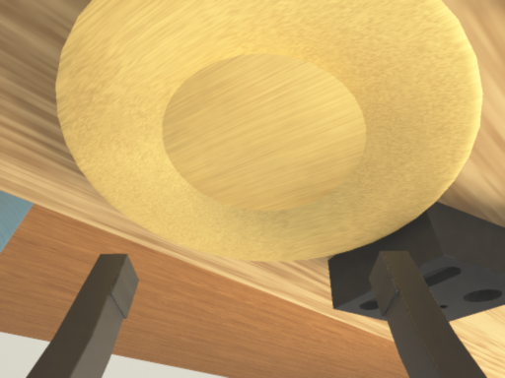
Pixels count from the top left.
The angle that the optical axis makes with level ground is 40 deg.
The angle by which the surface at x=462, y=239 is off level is 90 deg.
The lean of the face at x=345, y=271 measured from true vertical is 0 deg.
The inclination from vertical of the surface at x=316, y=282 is 90 deg.
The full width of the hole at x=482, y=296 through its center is 2 centimeters.
